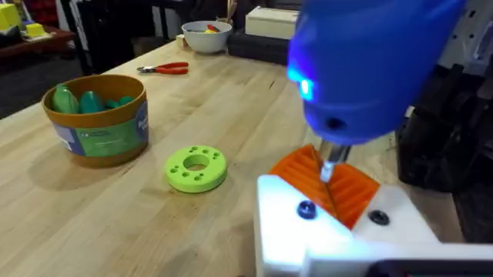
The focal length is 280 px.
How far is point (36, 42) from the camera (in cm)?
127.1
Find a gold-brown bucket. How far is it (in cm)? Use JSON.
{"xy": [97, 115], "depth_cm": 36.5}
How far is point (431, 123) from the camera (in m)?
0.41
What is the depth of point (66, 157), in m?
0.44
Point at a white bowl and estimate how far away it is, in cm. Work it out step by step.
Position in the image: (206, 35)
Edge pixels: (184, 37), (227, 37)
Size in the image = 227 − 184 = 43 px
Real size ≈ 12.7 cm
Distance = focal length × real size / size in the image = 280 × 12.7 / 43 = 82.7 cm
